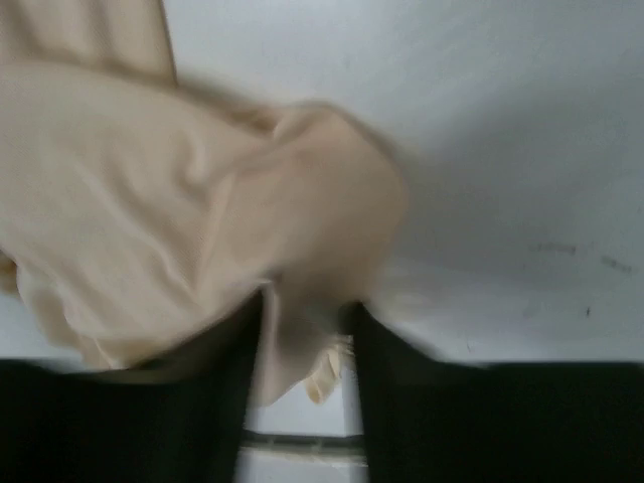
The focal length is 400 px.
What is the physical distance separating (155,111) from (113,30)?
0.035m

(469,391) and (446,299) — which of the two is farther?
(446,299)

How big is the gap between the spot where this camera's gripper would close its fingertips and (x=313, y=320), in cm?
1.4

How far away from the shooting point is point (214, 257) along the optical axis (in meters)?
0.153

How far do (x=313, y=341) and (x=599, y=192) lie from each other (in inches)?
4.48

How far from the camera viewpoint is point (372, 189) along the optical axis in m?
0.138

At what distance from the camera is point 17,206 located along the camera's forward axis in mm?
167

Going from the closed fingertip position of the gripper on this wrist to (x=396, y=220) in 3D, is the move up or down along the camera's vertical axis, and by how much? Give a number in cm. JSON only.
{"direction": "up", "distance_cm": 2.7}

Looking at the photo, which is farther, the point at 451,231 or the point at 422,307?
the point at 422,307

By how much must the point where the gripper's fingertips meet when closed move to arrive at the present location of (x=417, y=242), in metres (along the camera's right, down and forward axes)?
(0.044, -0.019, 0.008)

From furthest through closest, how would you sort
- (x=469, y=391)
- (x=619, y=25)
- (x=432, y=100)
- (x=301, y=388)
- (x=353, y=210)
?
(x=301, y=388)
(x=353, y=210)
(x=432, y=100)
(x=619, y=25)
(x=469, y=391)

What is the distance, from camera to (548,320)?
0.163 metres

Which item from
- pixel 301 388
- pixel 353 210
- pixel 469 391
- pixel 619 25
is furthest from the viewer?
pixel 301 388

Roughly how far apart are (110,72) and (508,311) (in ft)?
0.590

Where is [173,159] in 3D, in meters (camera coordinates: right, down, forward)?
(-0.053, -0.032, 0.141)

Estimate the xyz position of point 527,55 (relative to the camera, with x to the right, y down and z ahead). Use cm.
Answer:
(5.5, -5.2, 10.5)

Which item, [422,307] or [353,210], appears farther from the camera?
[422,307]

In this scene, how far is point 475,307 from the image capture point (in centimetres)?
17.0

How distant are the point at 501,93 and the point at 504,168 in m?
0.025

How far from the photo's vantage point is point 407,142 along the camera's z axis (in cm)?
13.2

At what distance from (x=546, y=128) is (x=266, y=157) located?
0.288 ft

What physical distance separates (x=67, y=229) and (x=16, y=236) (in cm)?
3.1

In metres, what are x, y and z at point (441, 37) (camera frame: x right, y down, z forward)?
(0.033, -0.058, 0.108)

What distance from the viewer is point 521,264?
0.488 feet

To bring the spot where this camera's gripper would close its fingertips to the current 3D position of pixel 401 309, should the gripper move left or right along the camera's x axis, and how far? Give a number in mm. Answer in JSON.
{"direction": "right", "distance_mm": 44}

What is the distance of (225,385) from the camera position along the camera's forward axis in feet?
0.232

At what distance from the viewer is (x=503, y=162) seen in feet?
0.412
